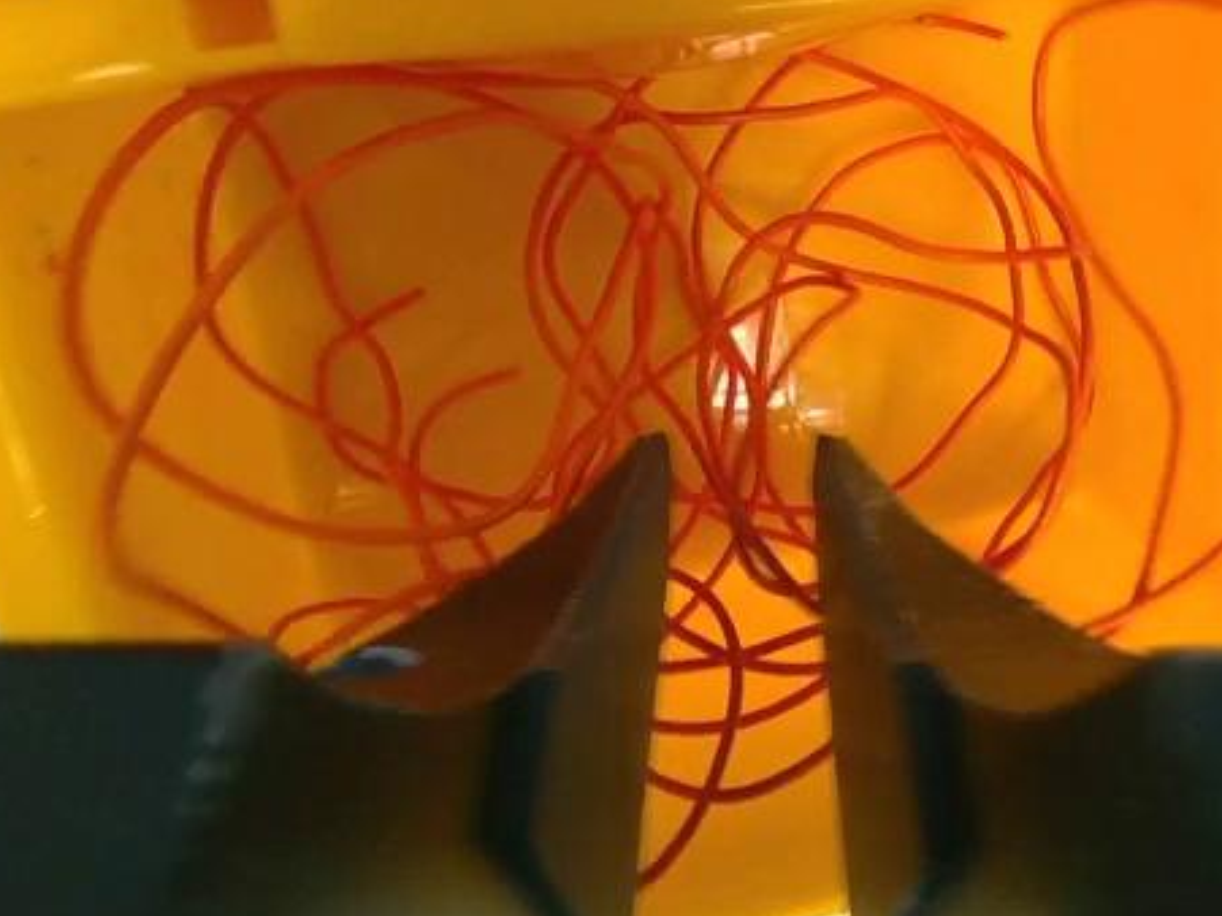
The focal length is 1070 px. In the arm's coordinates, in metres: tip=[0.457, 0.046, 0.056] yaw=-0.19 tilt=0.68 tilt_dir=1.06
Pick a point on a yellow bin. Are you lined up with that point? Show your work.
Yellow bin: at (25, 82)
Where the gripper would land if lowered vertically: (693, 390)
Error right in the image ≈ -0.069 m
Error up in the image ≈ 0.053 m
Image right, in the arm's axes = (cos(yaw), sin(yaw)) = (cos(-0.19), sin(-0.19)) = (0.982, -0.189)
Image up, in the arm's axes = (-sin(yaw), cos(yaw)) = (0.189, 0.982)
Move = error right × image right + error up × image up = -0.069 × (0.982, -0.189) + 0.053 × (0.189, 0.982) = (-0.058, 0.065) m
New position = tip + move = (0.457, 0.046) + (-0.058, 0.065) = (0.399, 0.111) m
Distance to move = √((-0.058)² + 0.065²) = 0.087 m
Lined up (within 0.02 m)? 0.087 ≥ 0.02, so no
